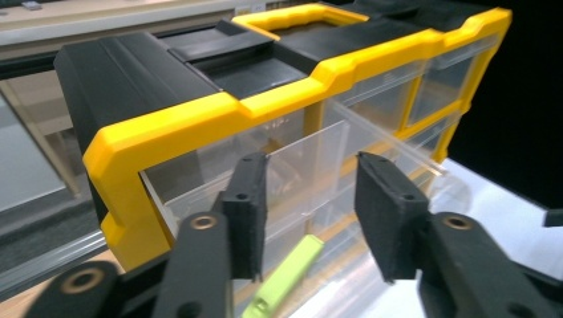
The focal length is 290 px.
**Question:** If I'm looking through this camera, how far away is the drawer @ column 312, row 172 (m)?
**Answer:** Approximately 0.182 m

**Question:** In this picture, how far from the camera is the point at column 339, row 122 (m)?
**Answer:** Approximately 0.174 m

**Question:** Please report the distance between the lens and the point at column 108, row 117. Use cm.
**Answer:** Approximately 13.0 cm

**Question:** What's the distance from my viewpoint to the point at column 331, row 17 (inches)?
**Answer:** Approximately 11.8 in

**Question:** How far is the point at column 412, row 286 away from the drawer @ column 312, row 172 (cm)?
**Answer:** Approximately 31.2 cm

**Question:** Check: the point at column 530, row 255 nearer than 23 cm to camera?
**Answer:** No

